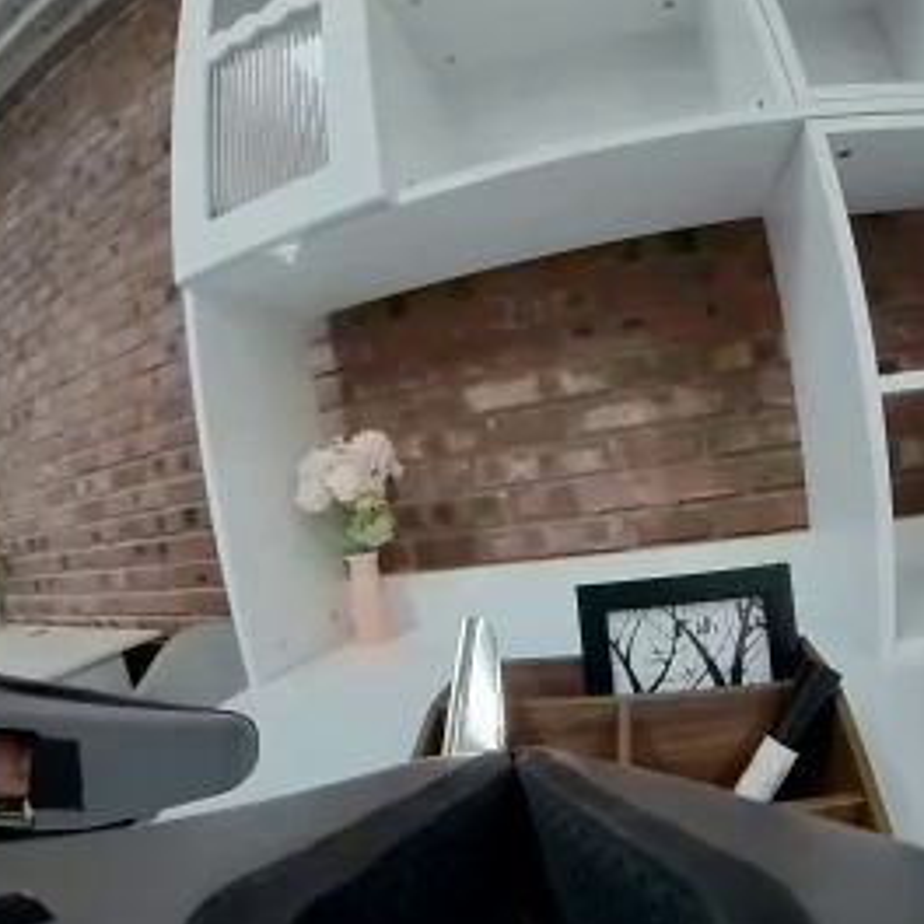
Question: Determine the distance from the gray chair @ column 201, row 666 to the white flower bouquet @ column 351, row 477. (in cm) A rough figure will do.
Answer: 53

